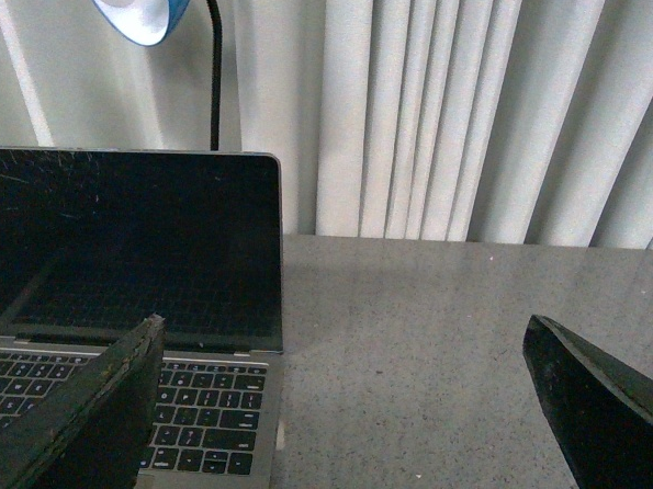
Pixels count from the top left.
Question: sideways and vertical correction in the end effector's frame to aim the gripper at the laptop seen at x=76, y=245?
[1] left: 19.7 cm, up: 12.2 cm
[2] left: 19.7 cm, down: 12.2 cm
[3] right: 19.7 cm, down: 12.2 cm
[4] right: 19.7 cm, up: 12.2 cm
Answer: [2]

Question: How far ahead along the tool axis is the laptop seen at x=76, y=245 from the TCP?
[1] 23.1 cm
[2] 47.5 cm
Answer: [1]

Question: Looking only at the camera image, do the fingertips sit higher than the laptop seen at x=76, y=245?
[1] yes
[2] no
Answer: [2]

